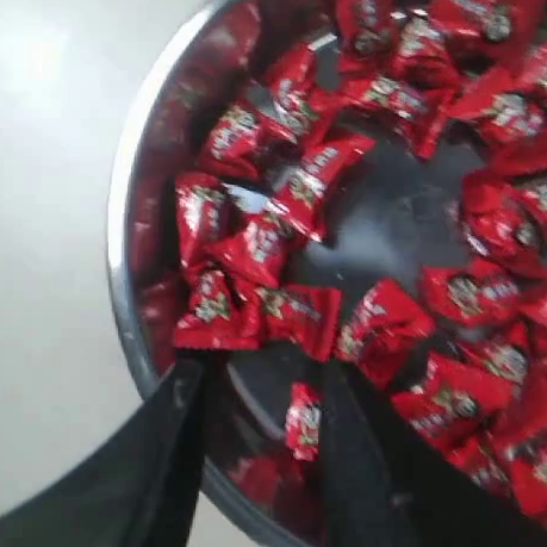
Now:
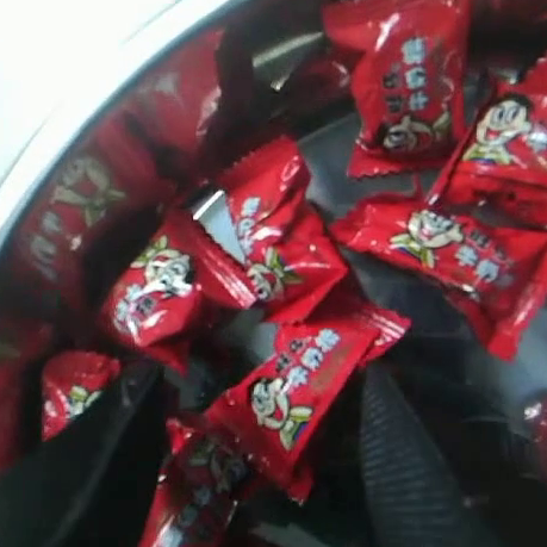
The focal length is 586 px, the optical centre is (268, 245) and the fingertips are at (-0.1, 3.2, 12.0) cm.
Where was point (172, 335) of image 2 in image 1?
[248, 152]
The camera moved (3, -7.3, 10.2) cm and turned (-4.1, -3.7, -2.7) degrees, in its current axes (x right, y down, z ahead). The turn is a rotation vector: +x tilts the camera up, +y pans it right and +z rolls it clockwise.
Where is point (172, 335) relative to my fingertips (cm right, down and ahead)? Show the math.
Match in image 1: (248, 152)
Lens distortion: small
Corrected for the turn = (248, 152) rotated by (4.1, 3.7, 2.7) degrees = (291, 108)
Disparity in y = 108 − 335 = -227 px
Pixels from centre = 108 − 245 = -137 px
Depth = (focal length × move down − pixels from centre × move ahead) ÷ disparity = (586 × (-7.3) − (-137) × 10.2) ÷ (-227) = (-4277.8 − (-1397.4)) ÷ (-227) = -2880.4 ÷ (-227) = 12.7 cm
Right of the camera = (x − centre x) × depth ÷ focal length = (172 − 268) × 12.7 ÷ 586 = -2.1 cm
Down from the camera = (y − centre y) × depth ÷ focal length = (335 − 245) × 12.7 ÷ 586 = 2.0 cm
Offset = (right, down, depth) − fingertips = (-2.1, 2.0, 12.7) − (-0.1, 3.2, 12.0) = (-2.0, -1.2, 0.7) cm
Is that point where the fingertips would close? maybe
